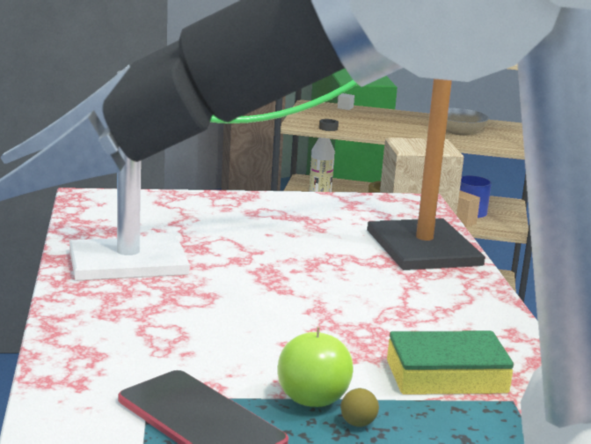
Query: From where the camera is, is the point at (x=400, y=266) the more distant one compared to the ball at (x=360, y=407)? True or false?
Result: true
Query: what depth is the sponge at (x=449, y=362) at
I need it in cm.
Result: 94.3
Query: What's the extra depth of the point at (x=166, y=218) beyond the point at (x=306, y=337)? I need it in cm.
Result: 41.8
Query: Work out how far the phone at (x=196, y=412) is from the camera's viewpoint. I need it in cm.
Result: 88.2
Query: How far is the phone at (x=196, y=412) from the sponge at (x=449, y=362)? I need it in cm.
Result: 23.3
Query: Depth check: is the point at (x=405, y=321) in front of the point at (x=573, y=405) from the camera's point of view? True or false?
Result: false
